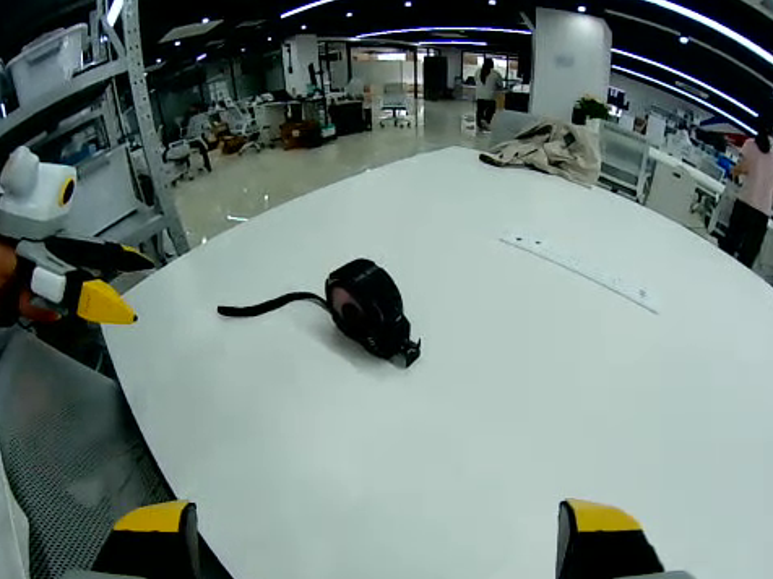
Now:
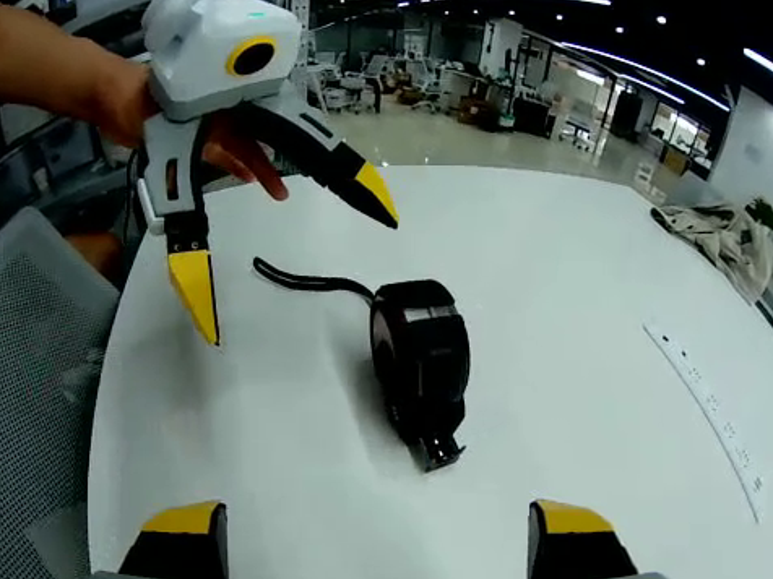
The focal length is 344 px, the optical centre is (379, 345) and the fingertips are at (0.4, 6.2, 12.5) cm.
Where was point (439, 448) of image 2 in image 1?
[406, 350]
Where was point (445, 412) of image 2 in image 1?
[399, 328]
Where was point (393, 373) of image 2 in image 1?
[361, 317]
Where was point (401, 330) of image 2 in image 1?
[356, 288]
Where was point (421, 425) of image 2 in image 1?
[389, 343]
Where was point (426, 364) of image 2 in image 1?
[378, 302]
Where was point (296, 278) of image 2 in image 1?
[255, 307]
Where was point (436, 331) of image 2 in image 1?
[374, 280]
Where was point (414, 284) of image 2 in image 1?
[349, 264]
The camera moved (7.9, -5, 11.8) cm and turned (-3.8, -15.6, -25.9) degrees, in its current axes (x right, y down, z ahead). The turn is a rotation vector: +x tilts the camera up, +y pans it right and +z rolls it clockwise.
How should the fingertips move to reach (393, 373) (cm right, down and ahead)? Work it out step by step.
In image 1: (361, 317)
Lens distortion: small
Corrected for the turn = (361, 317) rotated by (3.8, 15.6, 25.9) degrees = (473, 310)
Shift in x = 473 - 393 = 80 px
Pixels from centre = 473 - 379 = 94 px
Depth = (focal length * move right - pixels from centre * move ahead) / shift = (344 * 7.9 - 94 * 11.8) / 80 = (2717.6 - 1109.2) / 80 = 1608.4 / 80 = 20.1 cm
Right of the camera = (x - centre x) * depth / focal length = (393 - 379) * 20.1 / 344 = 0.8 cm
Down from the camera = (y - centre y) * depth / focal length = (373 - 345) * 20.1 / 344 = 1.6 cm
Offset = (right, down, depth) - fingertips = (0.8, 1.6, 20.1) - (0.4, 6.2, 12.5) = (0.4, -4.6, 7.6) cm
Would closing now pinch that exact spot? no
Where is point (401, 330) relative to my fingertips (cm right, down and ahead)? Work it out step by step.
In image 1: (356, 288)
Lens distortion: small
Corrected for the turn = (356, 288) rotated by (3.8, 15.6, 25.9) degrees = (482, 280)
Shift in x = 482 - 401 = 81 px
Pixels from centre = 482 - 379 = 103 px
Depth = (focal length * move right - pixels from centre * move ahead) / shift = (344 * 7.9 - 103 * 11.8) / 81 = (2717.6 - 1215.4) / 81 = 1502.2 / 81 = 18.5 cm
Right of the camera = (x - centre x) * depth / focal length = (401 - 379) * 18.5 / 344 = 1.2 cm
Down from the camera = (y - centre y) * depth / focal length = (330 - 345) * 18.5 / 344 = -0.8 cm
Offset = (right, down, depth) - fingertips = (1.2, -0.8, 18.5) - (0.4, 6.2, 12.5) = (0.8, -7.0, 6.0) cm
Would closing now pinch that exact spot? no
